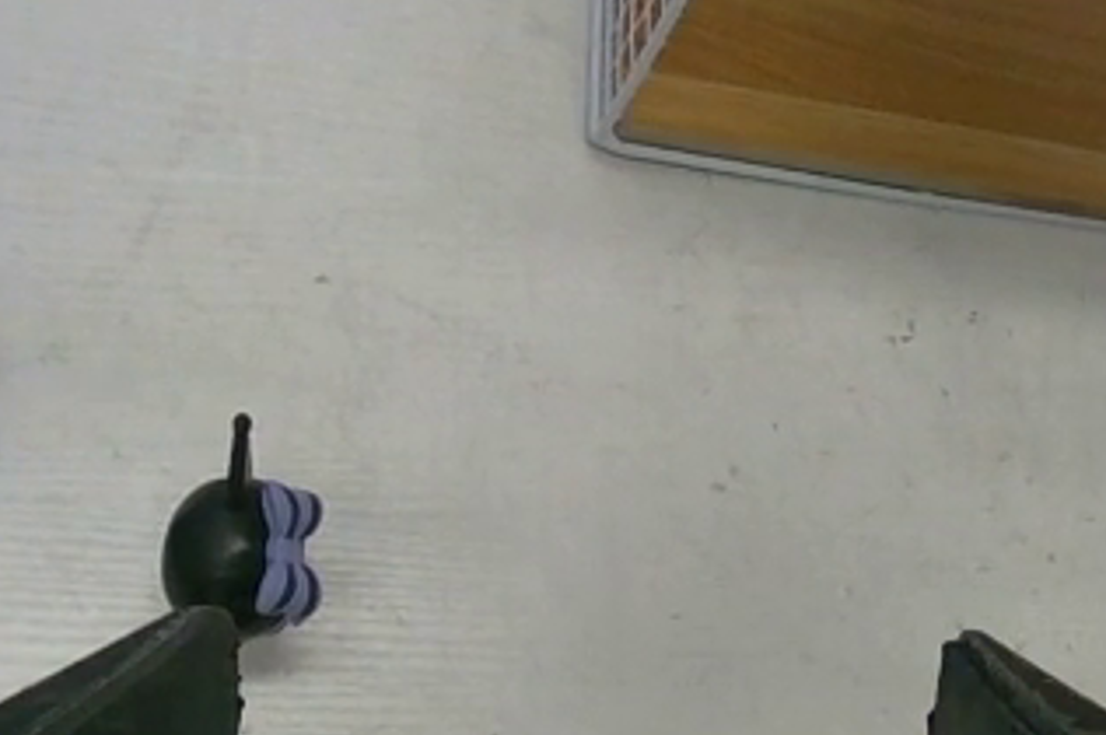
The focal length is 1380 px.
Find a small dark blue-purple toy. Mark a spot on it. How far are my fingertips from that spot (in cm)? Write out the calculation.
Where the fingertips would meet: pixel (580, 653), depth ≈ 14.9 cm
Small dark blue-purple toy: pixel (239, 530), depth ≈ 30.3 cm
Ahead = object depth - fingertip depth = 30.3 - 14.9 = 15.4 cm
Right of the fingertips ≈ -8.0 cm
Down from the fingertips ≈ -0.9 cm
Straight-line distance = √(ahead² + right² + down²) = √(15.4² + (-8.0)² + (-0.9)²) = 17.4 cm
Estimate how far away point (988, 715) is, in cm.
12.5
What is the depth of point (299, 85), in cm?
38.6
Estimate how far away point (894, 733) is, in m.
0.392
